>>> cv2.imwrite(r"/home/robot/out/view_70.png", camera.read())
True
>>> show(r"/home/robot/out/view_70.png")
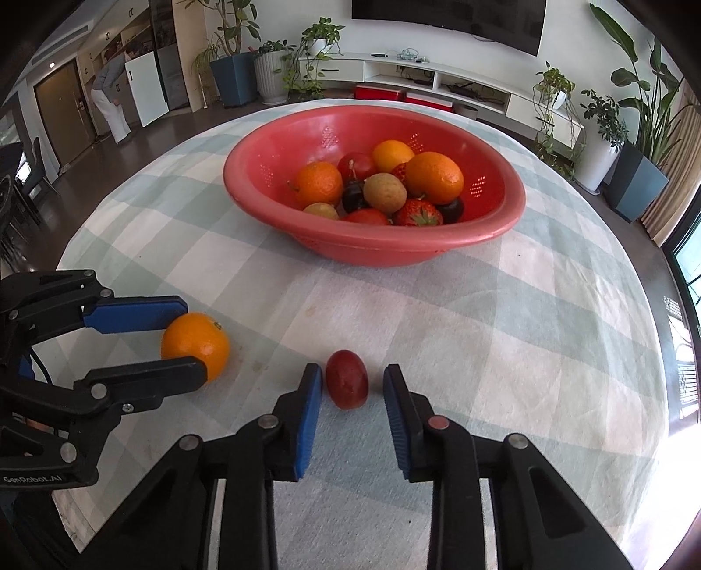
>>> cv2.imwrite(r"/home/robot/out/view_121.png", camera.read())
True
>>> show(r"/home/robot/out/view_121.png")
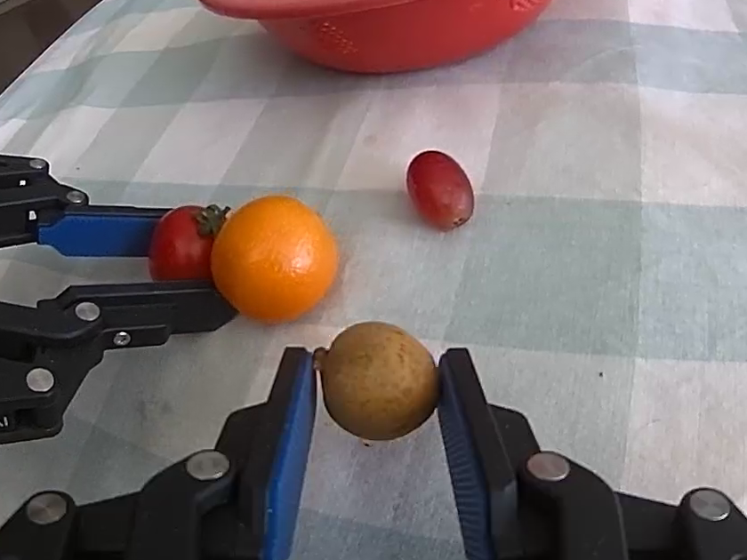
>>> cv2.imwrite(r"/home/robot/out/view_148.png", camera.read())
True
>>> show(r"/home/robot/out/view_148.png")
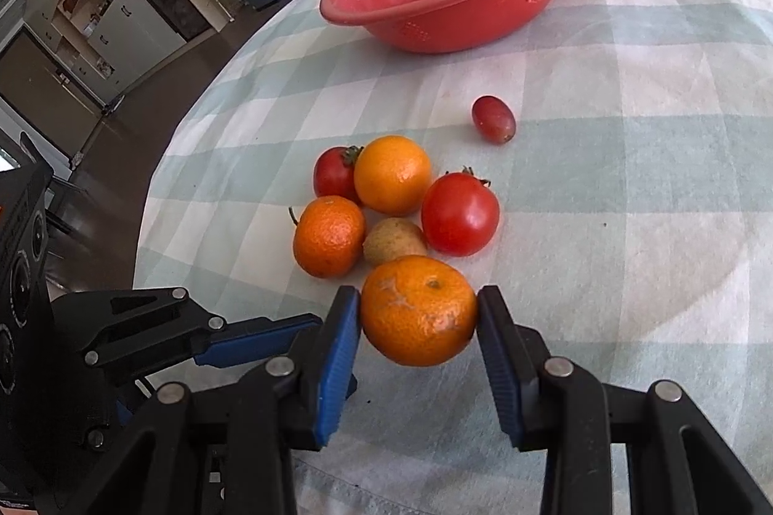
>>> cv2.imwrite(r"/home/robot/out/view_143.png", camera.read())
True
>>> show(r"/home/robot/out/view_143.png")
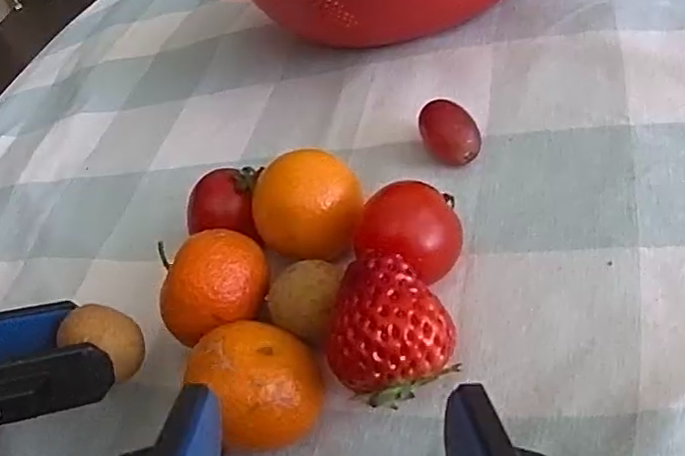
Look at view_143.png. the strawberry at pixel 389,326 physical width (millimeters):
30
